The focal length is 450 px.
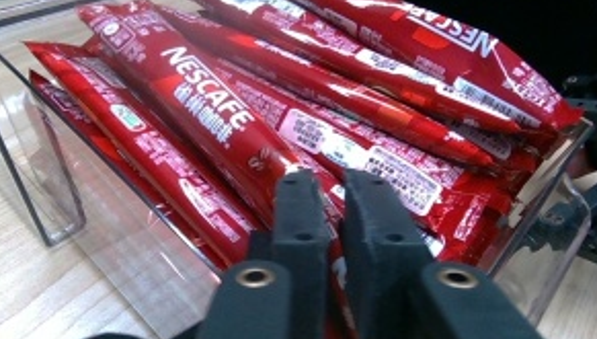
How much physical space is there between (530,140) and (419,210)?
5.4 cm

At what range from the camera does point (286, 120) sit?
14.7cm

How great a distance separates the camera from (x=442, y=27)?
0.543ft

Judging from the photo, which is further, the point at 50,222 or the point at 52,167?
the point at 50,222

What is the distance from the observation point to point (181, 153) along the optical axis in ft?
0.420

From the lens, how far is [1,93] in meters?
0.143

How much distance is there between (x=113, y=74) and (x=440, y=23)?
0.383 feet

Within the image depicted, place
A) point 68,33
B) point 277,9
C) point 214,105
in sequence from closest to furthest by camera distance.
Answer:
1. point 214,105
2. point 68,33
3. point 277,9

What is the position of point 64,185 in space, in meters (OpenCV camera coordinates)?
(-0.089, 0.006, 0.166)

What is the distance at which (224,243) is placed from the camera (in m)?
0.096

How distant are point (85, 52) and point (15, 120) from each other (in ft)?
0.113

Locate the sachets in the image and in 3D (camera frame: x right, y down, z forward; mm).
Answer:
(312, 91), at (5, -27, 154)

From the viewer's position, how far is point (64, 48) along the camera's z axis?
0.146 meters

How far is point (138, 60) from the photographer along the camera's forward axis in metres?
0.141

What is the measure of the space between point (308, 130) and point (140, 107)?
54 mm

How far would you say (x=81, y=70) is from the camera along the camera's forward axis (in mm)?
140

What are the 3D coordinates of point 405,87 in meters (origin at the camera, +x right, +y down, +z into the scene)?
(0.036, -0.028, 0.152)

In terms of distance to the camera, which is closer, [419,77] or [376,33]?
[419,77]
